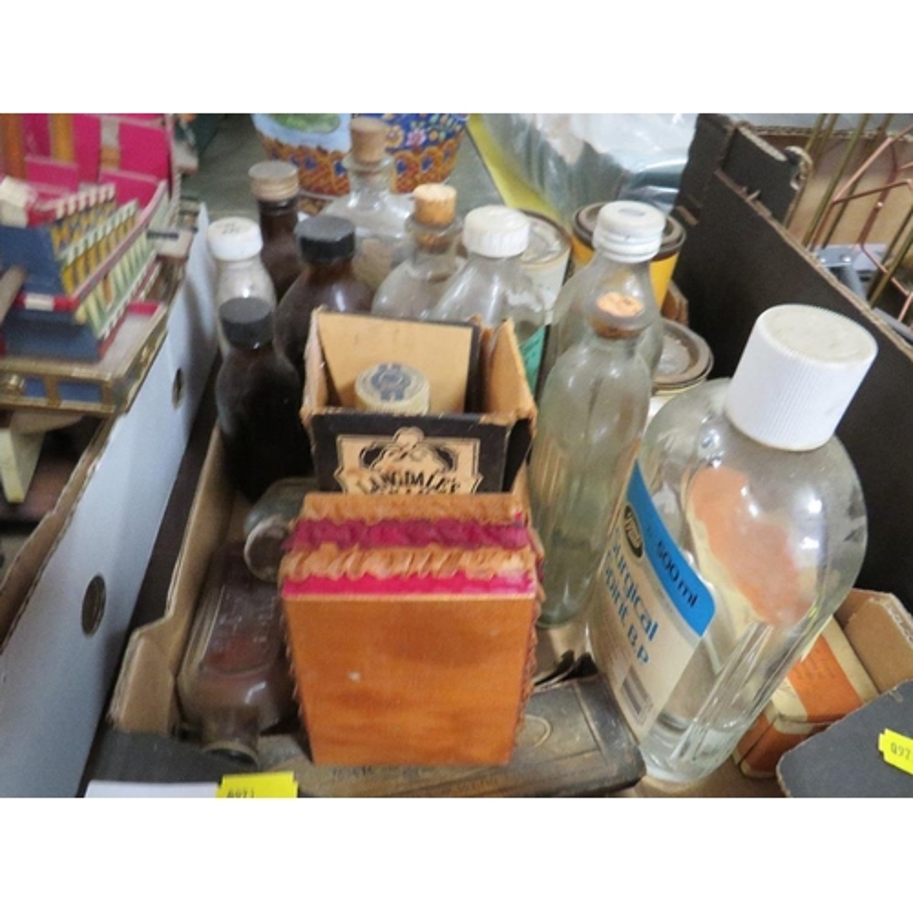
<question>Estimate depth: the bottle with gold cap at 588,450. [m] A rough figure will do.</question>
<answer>approximately 0.55m</answer>
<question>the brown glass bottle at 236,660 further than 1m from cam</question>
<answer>nope</answer>
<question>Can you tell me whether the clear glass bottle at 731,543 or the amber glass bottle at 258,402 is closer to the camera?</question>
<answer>the clear glass bottle</answer>
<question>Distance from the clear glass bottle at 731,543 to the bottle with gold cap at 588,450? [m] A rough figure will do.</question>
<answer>approximately 0.10m</answer>
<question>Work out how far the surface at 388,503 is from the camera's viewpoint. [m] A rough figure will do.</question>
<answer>approximately 0.45m</answer>
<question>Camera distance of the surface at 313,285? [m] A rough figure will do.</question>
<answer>approximately 0.58m</answer>
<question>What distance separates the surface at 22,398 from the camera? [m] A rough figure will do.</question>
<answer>approximately 0.54m</answer>
